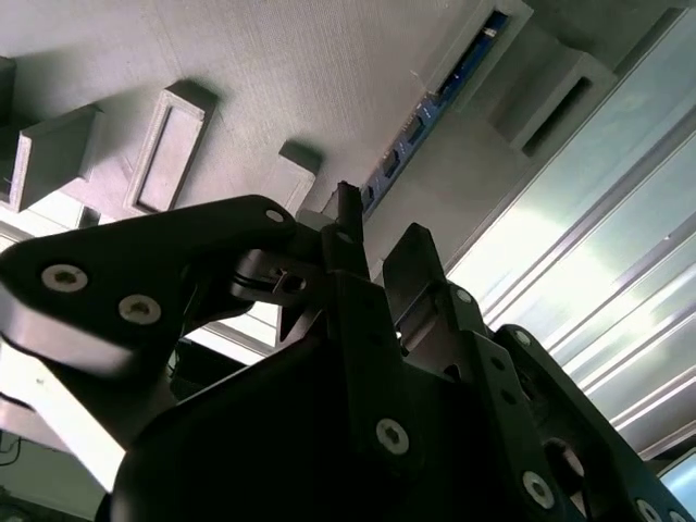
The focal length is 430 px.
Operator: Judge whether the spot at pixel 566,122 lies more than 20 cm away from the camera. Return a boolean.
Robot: false
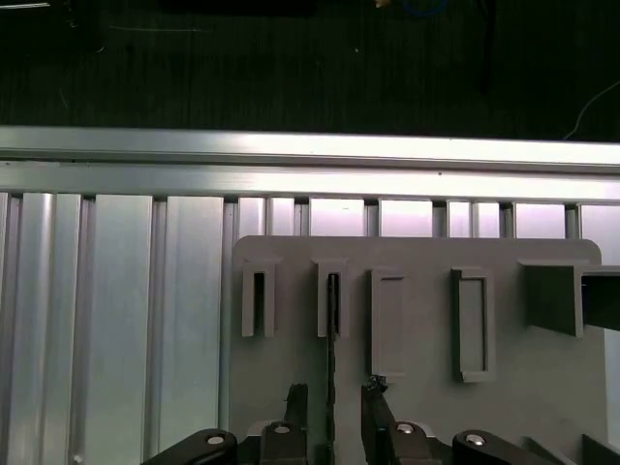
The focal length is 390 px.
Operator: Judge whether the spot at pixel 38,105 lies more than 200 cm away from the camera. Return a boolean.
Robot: false
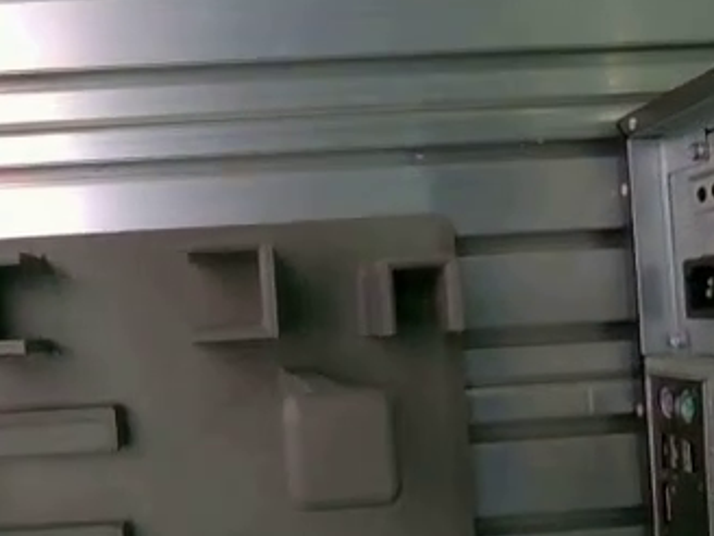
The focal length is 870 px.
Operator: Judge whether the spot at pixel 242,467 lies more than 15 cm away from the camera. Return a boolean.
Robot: true
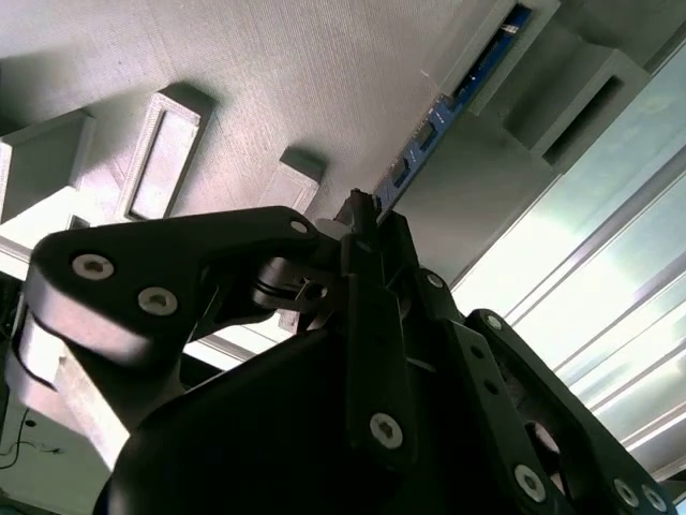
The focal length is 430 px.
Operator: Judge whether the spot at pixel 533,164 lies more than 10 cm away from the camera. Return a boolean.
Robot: true
